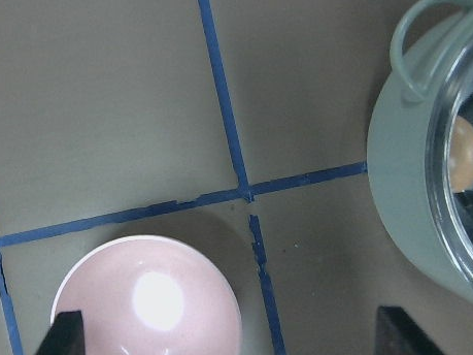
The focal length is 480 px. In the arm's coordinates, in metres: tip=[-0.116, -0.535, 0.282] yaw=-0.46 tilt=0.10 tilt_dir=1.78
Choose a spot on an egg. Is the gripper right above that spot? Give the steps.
Egg: pixel (465, 161)
Where the gripper would land: (221, 202)
Offset right in the picture ≈ 0.194 m
Offset up in the picture ≈ 0.039 m
Picture right, in the arm's axes = (cos(yaw), sin(yaw)) = (cos(-0.46), sin(-0.46)) = (0.896, -0.444)
Picture up, in the arm's axes = (-sin(yaw), cos(yaw)) = (0.444, 0.896)
Move = offset right × picture right + offset up × picture up = 0.194 × (0.896, -0.444) + 0.039 × (0.444, 0.896) = (0.191, -0.051) m
Goal = tip + move = (-0.116, -0.535) + (0.191, -0.051) = (0.075, -0.586) m
Length of the move = √(0.191² + (-0.051)²) = 0.198 m
Lined up (within 0.02 m)? 0.198 ≥ 0.02, so no
